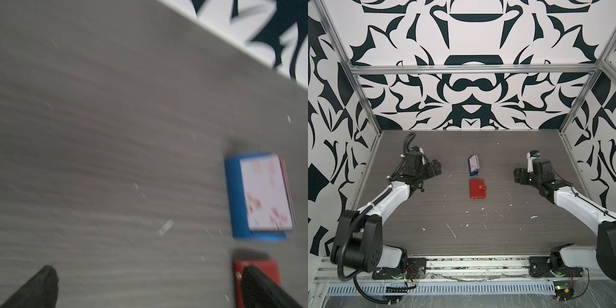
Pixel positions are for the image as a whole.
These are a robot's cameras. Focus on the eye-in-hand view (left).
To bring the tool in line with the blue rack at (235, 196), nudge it right.
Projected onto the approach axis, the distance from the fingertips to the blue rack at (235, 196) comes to 17.1 cm.
